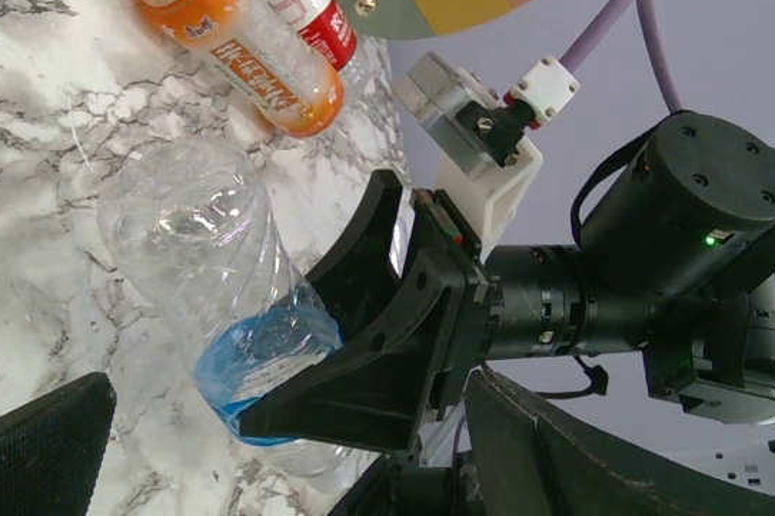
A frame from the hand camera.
Horizontally, is the gripper to the left or right of the orange bottle in the frame? Answer: Right
Straight-line check: does the white label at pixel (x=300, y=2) lie within 20 cm of the fingertips? Answer: Nope
Would a 22 cm advance along the gripper axis leave the fingertips short of the level of the orange bottle? Answer: Yep
